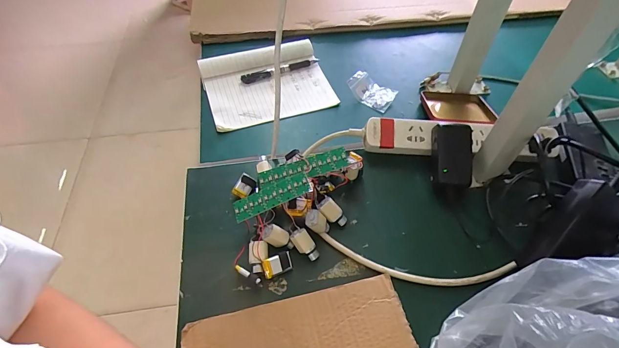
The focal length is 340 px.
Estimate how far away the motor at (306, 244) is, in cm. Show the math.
Edges: (295, 229), (315, 260)
Physical span ≈ 4.1 cm
Span in the image = √((315 - 295)² + (260 - 229)²) = 37 px
Distance = focal length · physical span / span in the image = 340 · 4.1 / 37 = 37.7 cm
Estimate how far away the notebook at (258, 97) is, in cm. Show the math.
Edges: (207, 99), (322, 71)
Physical span ≈ 19.4 cm
Span in the image = √((322 - 207)² + (99 - 71)²) = 118 px
Distance = focal length · physical span / span in the image = 340 · 19.4 / 118 = 55.9 cm
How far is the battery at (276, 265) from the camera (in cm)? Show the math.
Edges: (263, 271), (291, 259)
Physical span ≈ 3.3 cm
Span in the image = √((291 - 263)² + (271 - 259)²) = 30 px
Distance = focal length · physical span / span in the image = 340 · 3.3 / 30 = 37.4 cm
